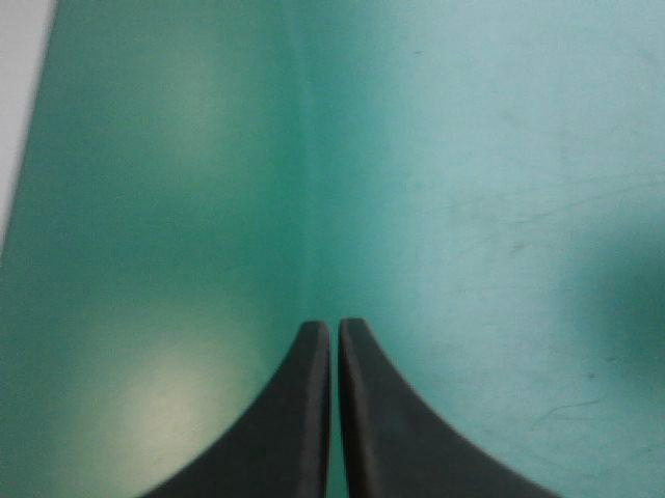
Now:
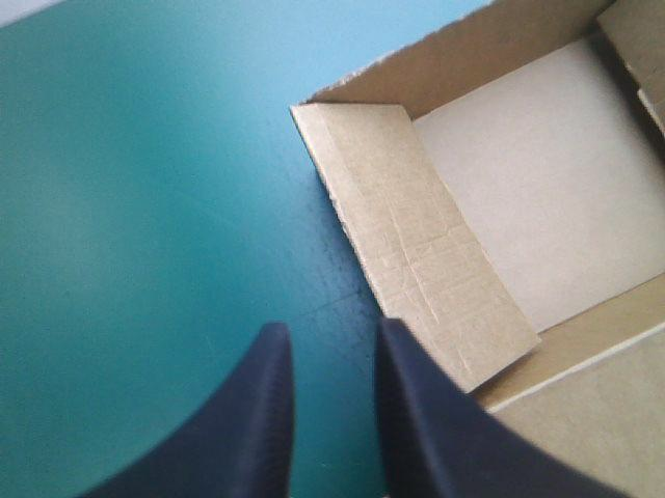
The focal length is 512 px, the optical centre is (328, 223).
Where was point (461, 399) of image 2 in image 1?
on the gripper
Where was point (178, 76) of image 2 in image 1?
out of view
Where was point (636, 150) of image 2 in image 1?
out of view
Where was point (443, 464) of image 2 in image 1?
on the gripper
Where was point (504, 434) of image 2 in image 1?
on the gripper
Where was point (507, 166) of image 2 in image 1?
out of view
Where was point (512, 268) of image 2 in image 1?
out of view
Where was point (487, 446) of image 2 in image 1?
on the gripper
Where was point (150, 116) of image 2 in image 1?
out of view
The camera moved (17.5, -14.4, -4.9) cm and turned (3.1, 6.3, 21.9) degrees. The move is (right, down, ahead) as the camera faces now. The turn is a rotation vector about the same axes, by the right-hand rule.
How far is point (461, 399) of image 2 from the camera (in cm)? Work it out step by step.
Match in image 1: it moves with the camera, so can't triangulate
Depth ≈ 8.2 cm
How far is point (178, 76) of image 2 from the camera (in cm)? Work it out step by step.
Match in image 1: out of view, so can't triangulate
Depth ≈ 42.5 cm
